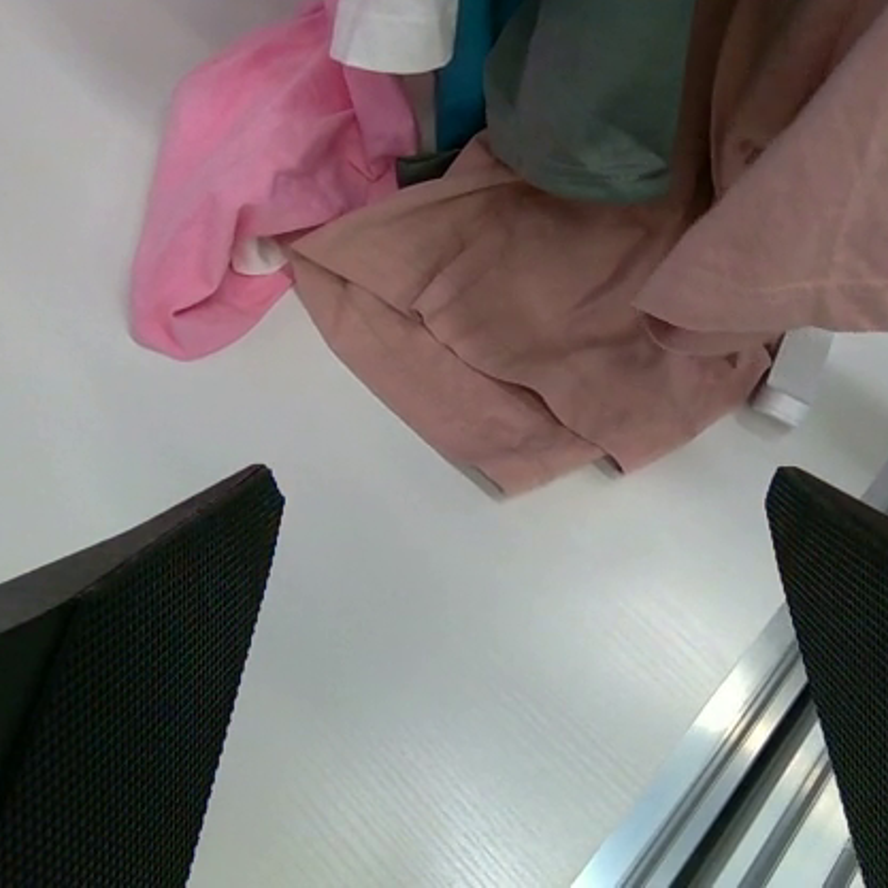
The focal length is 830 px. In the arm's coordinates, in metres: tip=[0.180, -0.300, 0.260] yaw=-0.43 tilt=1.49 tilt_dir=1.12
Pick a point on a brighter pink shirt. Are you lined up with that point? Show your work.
Brighter pink shirt: pixel (284, 141)
Going straight down, the gripper lands at: (384, 764)
Gap right in the picture ≈ -0.092 m
Gap up in the picture ≈ 0.288 m
Picture right, in the arm's axes = (cos(yaw), sin(yaw)) = (cos(-0.43), sin(-0.43)) = (0.909, -0.417)
Picture up, in the arm's axes = (-sin(yaw), cos(yaw)) = (0.417, 0.909)
Move = gap right × picture right + gap up × picture up = -0.092 × (0.909, -0.417) + 0.288 × (0.417, 0.909) = (0.036, 0.300) m
New position = tip + move = (0.180, -0.300) + (0.036, 0.300) = (0.216, 0.000) m
Distance to move = √(0.036² + 0.300²) = 0.302 m
Lined up (within 0.02 m)? 0.302 ≥ 0.02, so no
